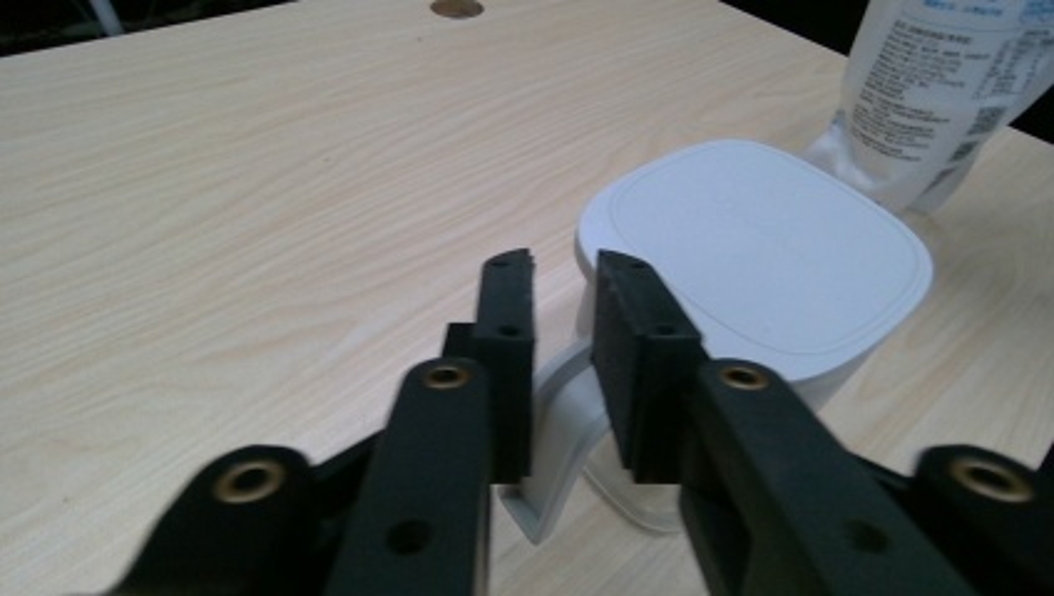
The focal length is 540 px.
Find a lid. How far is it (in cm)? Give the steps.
Pixel: (796, 269)
Opposite edges: (629, 176), (885, 334)
Apparent size = √((885 − 629)² + (334 − 176)²) = 301 px
Actual size ≈ 7.1 cm
Distance = focal length × actual size ÷ apparent size = 540 × 7.1 ÷ 301 = 12.7 cm
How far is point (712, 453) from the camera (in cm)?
7.3
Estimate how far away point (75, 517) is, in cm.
18.7
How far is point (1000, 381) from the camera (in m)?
0.259
